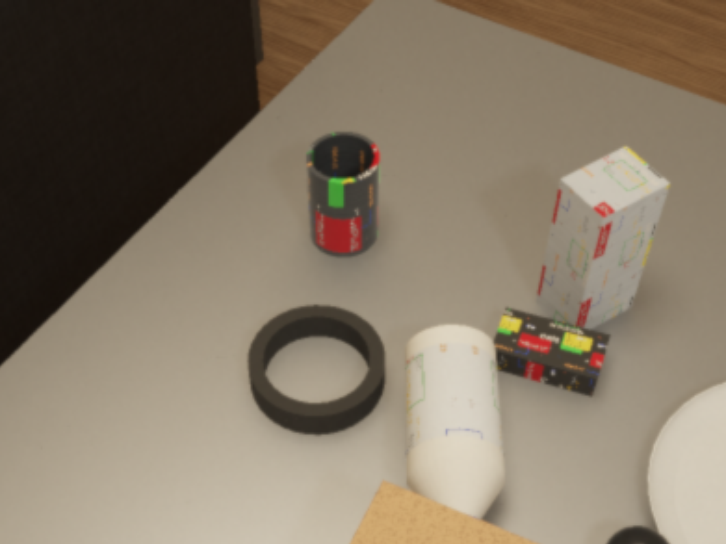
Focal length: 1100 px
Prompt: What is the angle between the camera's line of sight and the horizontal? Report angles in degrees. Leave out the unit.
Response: 49

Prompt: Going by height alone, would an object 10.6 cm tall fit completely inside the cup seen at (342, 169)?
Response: No.

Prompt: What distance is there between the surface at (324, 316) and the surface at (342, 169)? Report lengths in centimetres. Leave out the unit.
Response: 13.2

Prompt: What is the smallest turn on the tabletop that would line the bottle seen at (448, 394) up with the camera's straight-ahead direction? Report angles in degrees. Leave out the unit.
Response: 0

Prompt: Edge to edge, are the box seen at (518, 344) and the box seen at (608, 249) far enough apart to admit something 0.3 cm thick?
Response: Yes.

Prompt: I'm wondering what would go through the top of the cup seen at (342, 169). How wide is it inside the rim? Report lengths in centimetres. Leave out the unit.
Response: 4.7

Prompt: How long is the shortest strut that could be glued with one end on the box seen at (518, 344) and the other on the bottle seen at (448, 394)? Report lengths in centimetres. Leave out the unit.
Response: 0.9

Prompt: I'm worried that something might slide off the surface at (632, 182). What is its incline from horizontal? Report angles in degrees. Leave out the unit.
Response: 0

